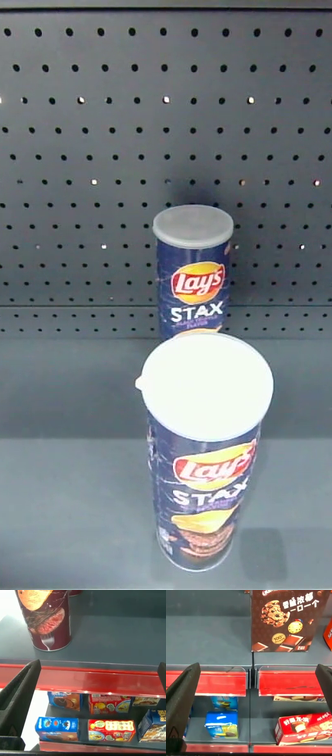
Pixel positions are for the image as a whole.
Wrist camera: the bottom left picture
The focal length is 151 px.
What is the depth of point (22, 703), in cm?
9.3
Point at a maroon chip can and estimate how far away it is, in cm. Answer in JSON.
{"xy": [45, 617], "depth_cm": 18.7}
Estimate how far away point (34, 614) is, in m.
0.18
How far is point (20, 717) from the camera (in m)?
0.09
